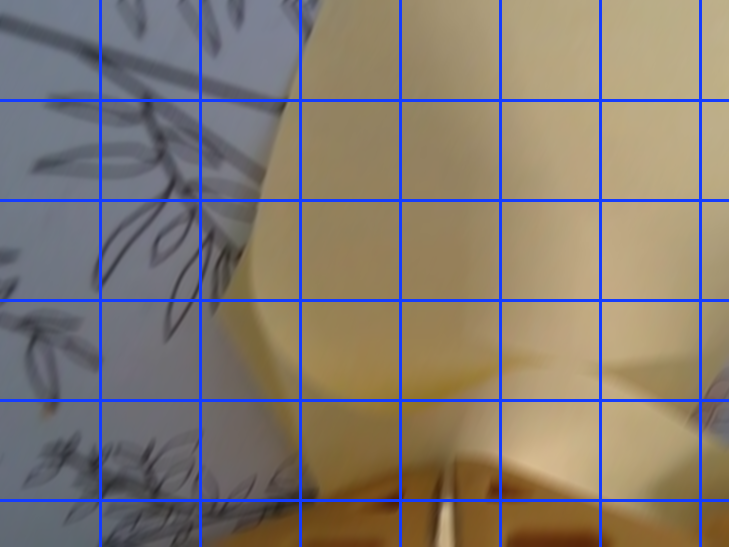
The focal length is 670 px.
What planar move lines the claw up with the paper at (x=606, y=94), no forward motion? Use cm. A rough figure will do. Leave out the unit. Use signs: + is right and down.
2, -5
